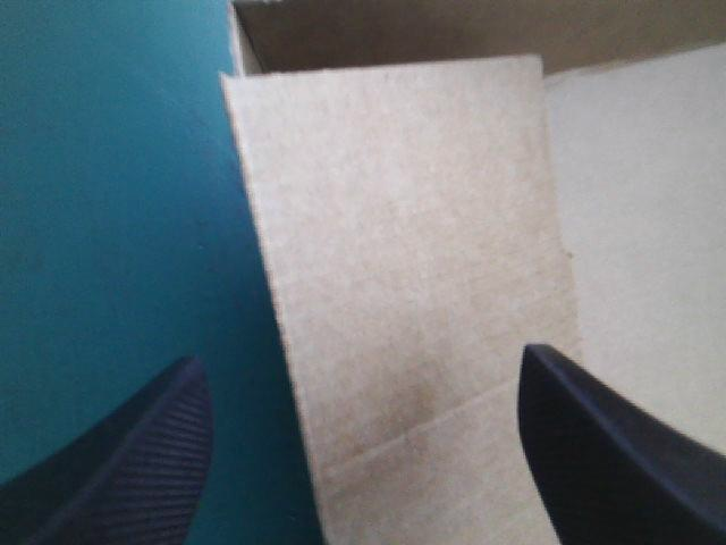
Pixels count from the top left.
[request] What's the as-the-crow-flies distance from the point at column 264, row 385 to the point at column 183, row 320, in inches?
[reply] 1.7 inches
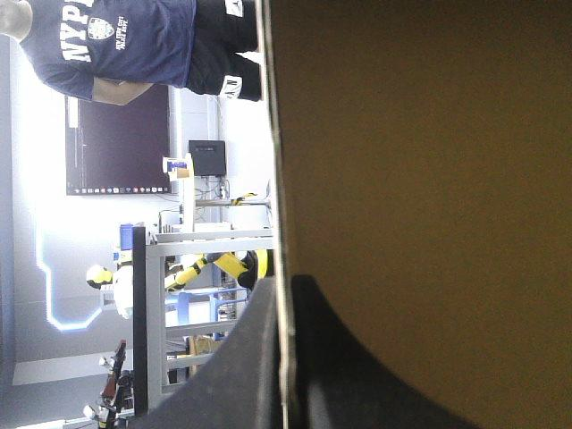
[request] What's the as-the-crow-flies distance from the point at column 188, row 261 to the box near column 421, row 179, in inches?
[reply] 126.4 inches
